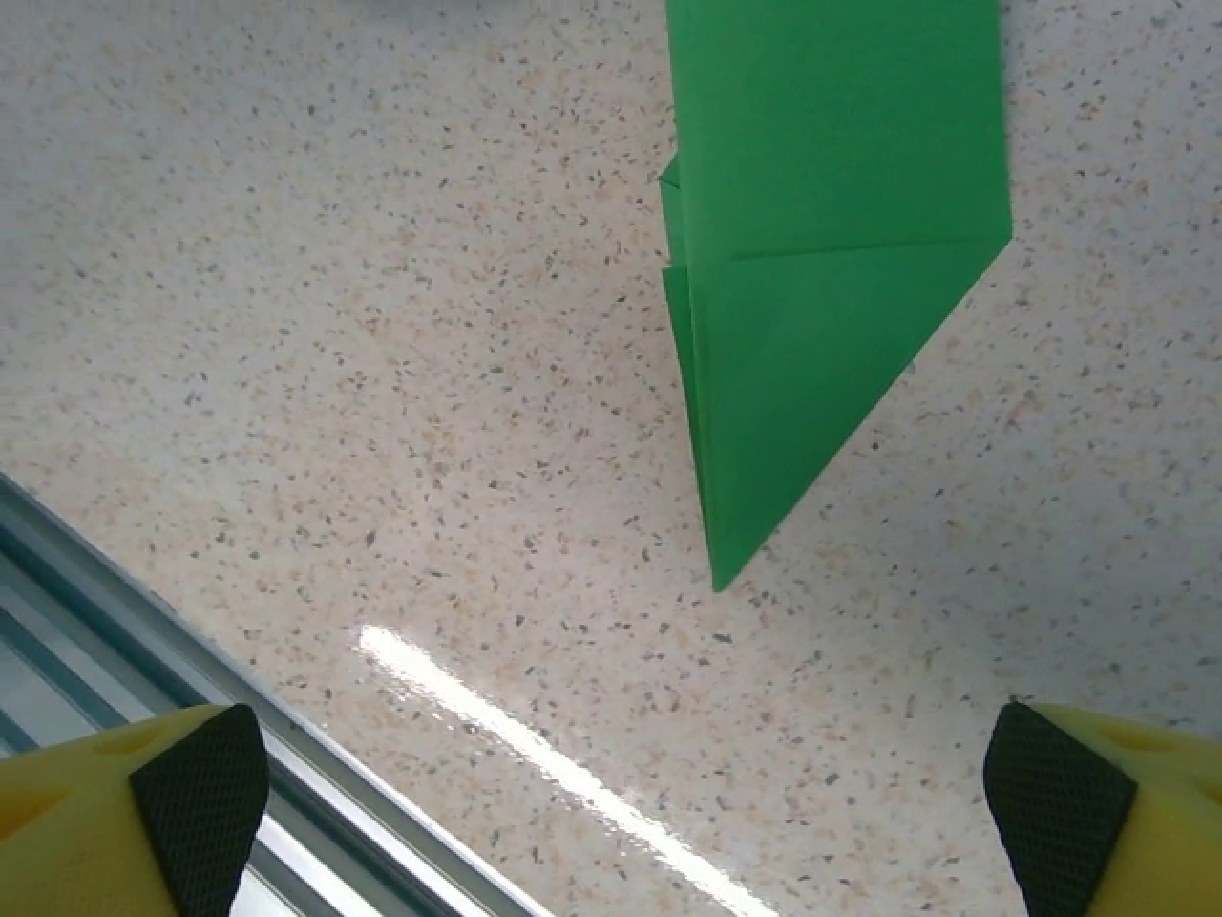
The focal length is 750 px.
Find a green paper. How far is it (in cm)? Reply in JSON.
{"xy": [837, 205], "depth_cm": 22.3}
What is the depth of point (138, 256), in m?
0.309
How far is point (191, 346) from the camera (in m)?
0.294
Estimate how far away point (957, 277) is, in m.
0.221
